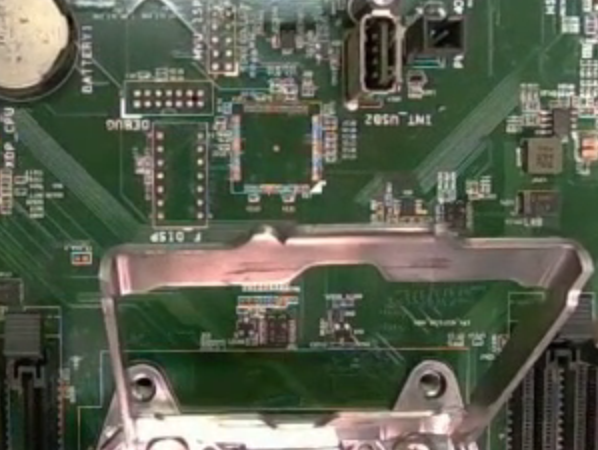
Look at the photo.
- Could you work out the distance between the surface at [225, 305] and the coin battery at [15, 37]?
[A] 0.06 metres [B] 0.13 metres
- A
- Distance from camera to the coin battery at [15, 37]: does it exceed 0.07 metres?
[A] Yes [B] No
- A
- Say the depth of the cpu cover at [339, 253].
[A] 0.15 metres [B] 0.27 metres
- A
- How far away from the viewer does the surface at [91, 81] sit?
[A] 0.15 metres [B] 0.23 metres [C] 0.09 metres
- A
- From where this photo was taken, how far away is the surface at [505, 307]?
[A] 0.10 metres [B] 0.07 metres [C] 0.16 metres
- C
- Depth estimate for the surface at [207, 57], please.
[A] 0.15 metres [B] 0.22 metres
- A
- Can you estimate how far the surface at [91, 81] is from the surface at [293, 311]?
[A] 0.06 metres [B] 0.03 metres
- A
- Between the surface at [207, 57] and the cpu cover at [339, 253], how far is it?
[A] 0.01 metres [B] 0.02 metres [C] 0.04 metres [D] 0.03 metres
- C
